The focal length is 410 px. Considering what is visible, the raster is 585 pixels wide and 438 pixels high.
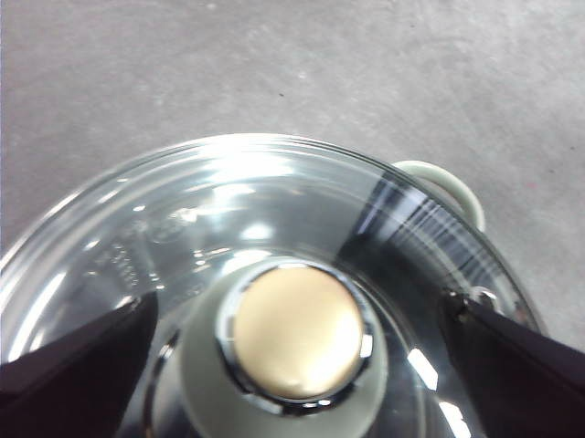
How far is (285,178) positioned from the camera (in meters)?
0.235

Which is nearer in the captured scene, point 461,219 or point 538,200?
point 461,219

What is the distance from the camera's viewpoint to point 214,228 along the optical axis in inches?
9.10

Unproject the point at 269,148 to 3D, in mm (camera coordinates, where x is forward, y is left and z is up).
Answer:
(231, 17, 40)

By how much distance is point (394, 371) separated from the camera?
0.260m

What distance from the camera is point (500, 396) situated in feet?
0.330

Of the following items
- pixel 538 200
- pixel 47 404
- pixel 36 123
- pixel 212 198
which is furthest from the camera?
pixel 538 200

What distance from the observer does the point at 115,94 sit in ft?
1.352

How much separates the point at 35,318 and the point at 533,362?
0.595 ft

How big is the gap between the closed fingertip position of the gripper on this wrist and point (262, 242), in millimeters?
114

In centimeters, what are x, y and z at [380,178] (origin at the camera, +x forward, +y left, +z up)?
(23.7, -4.7, 2.4)

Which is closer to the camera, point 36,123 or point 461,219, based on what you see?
point 461,219

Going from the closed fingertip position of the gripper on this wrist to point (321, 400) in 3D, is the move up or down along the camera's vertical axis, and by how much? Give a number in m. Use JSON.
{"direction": "down", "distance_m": 0.025}

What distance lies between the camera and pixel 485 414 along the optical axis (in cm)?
10.8

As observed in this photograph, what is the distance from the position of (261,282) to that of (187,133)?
301 millimetres

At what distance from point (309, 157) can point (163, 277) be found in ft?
0.343

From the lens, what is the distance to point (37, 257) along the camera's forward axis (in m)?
0.178

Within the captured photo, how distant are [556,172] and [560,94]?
13.3 centimetres

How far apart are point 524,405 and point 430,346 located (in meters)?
0.156

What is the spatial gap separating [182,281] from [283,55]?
339 millimetres

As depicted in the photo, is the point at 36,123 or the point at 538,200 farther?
the point at 538,200

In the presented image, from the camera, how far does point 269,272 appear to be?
0.135 meters

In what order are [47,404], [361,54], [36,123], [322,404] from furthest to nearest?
[361,54] > [36,123] > [322,404] > [47,404]

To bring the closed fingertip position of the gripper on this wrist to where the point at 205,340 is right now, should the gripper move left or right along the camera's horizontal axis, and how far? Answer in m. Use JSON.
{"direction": "left", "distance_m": 0.031}

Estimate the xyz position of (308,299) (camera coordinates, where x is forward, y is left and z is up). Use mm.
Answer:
(132, -3, -26)

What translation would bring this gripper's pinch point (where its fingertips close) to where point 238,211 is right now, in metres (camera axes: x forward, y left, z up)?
(0.100, 0.034, 0.031)

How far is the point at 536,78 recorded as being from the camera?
20.53 inches
